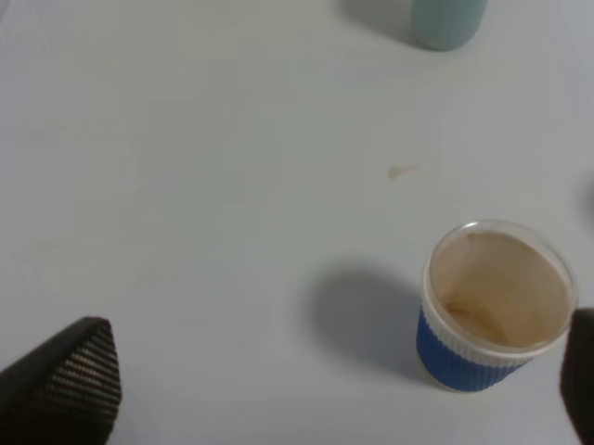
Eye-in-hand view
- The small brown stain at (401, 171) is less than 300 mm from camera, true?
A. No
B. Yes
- A. No
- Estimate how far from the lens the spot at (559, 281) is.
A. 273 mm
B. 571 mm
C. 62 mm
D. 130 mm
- A. 273 mm
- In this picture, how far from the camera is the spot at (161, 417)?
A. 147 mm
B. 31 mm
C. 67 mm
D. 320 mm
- D. 320 mm
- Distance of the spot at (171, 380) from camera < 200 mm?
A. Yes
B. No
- B. No
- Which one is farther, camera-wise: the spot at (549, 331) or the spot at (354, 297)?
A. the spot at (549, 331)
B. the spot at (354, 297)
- B. the spot at (354, 297)
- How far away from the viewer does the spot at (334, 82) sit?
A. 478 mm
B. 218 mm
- A. 478 mm
